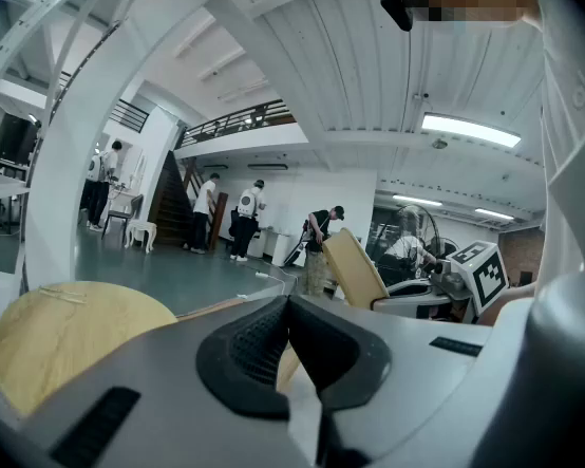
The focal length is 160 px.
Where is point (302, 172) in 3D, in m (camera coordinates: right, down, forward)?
(0.272, -1.589, 3.933)

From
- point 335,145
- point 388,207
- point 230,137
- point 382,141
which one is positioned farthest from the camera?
point 388,207

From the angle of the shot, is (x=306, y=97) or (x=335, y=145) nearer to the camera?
(x=306, y=97)

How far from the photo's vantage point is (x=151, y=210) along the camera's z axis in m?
2.087

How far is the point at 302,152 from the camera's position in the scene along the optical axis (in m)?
3.390

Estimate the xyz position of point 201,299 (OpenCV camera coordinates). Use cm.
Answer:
(-95.0, 70.9, 148.2)

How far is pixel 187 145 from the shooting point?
14.950 ft

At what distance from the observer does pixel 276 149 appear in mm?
3077

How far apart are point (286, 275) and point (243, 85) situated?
273.77 inches

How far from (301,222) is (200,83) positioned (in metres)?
6.713

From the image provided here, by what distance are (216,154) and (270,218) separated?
2.368 metres

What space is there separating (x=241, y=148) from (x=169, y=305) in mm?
3392

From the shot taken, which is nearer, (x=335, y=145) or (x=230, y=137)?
(x=335, y=145)

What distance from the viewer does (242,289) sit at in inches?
78.54

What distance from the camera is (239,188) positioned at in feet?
14.943

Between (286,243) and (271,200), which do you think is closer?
(286,243)

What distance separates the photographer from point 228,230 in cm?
442.8

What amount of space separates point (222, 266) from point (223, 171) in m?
3.654

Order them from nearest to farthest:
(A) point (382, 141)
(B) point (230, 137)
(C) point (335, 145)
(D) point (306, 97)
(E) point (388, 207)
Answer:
(D) point (306, 97), (A) point (382, 141), (C) point (335, 145), (B) point (230, 137), (E) point (388, 207)

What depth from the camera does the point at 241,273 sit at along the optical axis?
2.626 m

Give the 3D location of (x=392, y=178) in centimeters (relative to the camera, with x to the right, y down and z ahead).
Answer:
(251.1, -135.3, 348.4)

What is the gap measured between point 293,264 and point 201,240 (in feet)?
7.022

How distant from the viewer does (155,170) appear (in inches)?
77.44
